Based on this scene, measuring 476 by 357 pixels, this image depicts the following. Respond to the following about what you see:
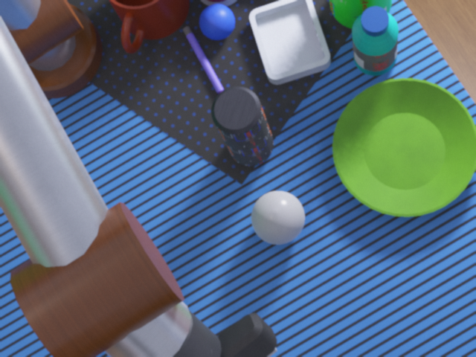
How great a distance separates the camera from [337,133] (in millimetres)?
1087

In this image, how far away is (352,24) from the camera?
112.3 cm

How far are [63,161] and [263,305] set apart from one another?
44.6 cm

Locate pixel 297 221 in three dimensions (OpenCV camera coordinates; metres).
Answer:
(0.065, 0.047, 1.043)

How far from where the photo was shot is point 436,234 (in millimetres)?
1066

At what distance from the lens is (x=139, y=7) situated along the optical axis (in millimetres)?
1088

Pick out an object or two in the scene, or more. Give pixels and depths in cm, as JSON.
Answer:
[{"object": "pen", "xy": [203, 59], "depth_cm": 114.9}, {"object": "tray", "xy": [289, 40], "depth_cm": 114.6}]

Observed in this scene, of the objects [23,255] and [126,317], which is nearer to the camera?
[126,317]

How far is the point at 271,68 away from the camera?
1140mm

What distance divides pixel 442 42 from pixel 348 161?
91.4cm

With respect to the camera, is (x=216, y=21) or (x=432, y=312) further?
(x=216, y=21)

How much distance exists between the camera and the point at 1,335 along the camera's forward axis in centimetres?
110.8

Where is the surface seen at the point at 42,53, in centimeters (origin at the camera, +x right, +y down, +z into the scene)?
(-22.2, -14.2, 107.7)

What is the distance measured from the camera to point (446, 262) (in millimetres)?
1057

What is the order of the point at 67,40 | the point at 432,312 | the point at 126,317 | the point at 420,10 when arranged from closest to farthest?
the point at 126,317 → the point at 432,312 → the point at 67,40 → the point at 420,10

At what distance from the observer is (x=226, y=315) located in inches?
42.37

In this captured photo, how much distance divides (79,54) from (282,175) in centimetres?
28.5

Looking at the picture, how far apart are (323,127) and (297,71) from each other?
2.89 inches
